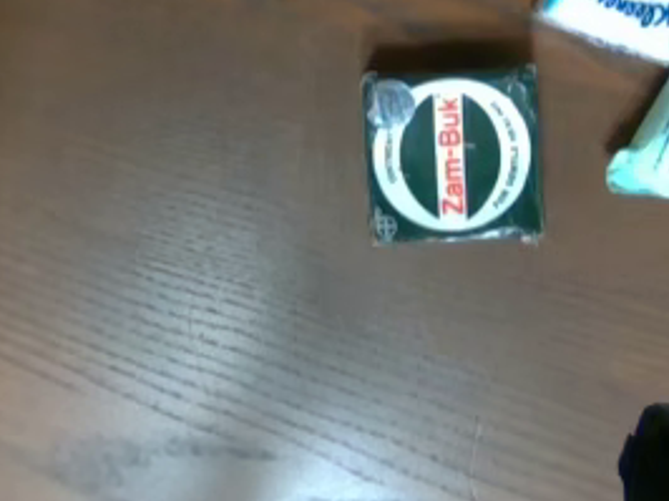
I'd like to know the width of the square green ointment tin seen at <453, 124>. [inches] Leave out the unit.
2.4

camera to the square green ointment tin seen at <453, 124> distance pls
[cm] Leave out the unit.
29.3

